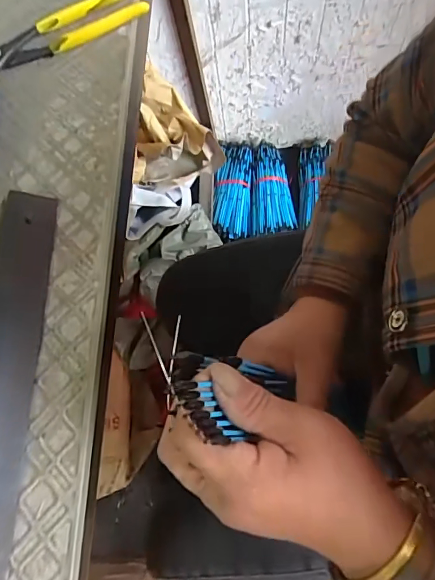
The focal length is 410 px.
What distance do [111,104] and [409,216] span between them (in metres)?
0.29

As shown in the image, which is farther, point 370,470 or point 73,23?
point 73,23

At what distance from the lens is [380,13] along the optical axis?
74.3 cm

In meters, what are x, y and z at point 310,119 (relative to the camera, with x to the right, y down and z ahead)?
(0.263, -0.479, 1.074)

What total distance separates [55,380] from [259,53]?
834 millimetres

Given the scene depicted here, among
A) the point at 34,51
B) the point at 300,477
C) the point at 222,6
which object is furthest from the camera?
the point at 222,6

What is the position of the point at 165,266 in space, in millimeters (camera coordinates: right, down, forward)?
(-117, -62, 994)

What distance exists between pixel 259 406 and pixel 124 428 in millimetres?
812

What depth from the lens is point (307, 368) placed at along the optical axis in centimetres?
28.4

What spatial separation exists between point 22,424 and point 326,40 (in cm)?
89.4

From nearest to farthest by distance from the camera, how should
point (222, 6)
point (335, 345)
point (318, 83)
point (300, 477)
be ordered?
point (300, 477)
point (335, 345)
point (222, 6)
point (318, 83)

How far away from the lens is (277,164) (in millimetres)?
1112

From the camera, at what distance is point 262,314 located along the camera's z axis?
552 millimetres

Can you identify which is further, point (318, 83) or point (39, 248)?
point (318, 83)

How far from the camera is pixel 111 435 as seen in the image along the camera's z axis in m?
0.96

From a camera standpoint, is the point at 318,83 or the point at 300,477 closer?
the point at 300,477

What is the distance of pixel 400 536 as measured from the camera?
0.702 ft

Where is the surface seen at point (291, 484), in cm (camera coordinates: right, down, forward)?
(3.6, 8.7, 20.1)

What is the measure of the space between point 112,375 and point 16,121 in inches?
26.87

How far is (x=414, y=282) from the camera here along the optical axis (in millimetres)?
227

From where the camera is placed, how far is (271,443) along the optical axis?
217 mm

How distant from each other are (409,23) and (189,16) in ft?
1.53

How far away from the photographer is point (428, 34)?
0.838 ft
